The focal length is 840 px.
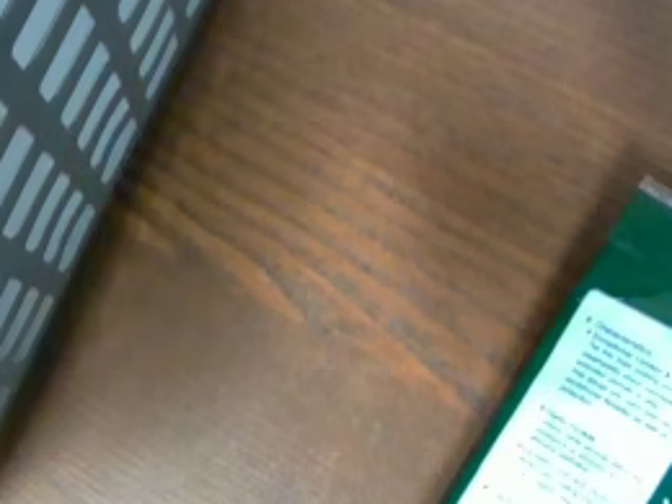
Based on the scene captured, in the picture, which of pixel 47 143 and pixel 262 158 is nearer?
pixel 47 143

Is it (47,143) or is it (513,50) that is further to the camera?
(513,50)

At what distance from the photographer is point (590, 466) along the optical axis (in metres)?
0.297

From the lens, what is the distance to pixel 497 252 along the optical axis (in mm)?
351

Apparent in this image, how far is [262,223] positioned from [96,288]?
0.248ft

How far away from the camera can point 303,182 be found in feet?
1.176

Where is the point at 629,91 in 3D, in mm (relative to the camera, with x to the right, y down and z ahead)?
(120, -67, 366)

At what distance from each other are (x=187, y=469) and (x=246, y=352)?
2.07 inches

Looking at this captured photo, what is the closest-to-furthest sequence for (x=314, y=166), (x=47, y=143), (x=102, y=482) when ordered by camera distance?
(x=47, y=143), (x=102, y=482), (x=314, y=166)

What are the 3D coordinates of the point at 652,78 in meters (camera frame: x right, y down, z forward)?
(0.130, -0.072, 0.367)

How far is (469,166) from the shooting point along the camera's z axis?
359 mm

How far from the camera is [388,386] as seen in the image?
13.38 inches

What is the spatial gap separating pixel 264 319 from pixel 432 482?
0.301 feet

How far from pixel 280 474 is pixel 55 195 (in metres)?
0.142

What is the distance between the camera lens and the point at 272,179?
1.178ft

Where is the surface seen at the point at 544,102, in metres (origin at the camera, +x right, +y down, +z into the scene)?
(0.086, -0.063, 0.365)

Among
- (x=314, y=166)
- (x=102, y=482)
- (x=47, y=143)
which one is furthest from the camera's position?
(x=314, y=166)

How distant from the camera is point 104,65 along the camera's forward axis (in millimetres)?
258

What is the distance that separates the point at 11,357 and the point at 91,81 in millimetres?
113

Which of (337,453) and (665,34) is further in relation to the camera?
(665,34)

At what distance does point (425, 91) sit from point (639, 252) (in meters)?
0.111

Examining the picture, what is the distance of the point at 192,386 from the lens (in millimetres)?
340

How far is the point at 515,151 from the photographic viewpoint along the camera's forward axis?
361 millimetres
